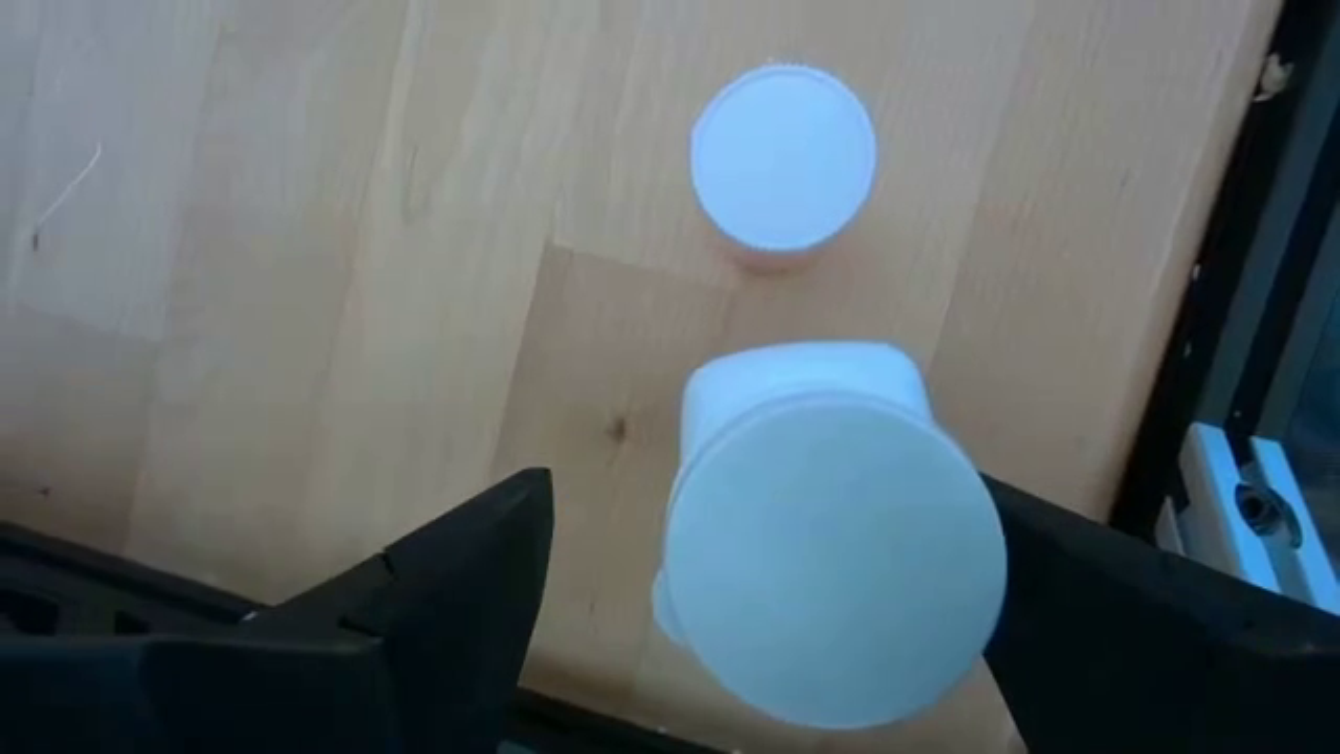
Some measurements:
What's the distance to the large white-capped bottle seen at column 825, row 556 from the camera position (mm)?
About 74 millimeters.
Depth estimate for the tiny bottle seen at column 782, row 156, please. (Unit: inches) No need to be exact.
About 4 inches.
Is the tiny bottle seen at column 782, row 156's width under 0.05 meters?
Yes.
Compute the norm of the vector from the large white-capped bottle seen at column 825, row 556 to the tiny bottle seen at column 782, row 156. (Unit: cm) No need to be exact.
About 6 centimeters.
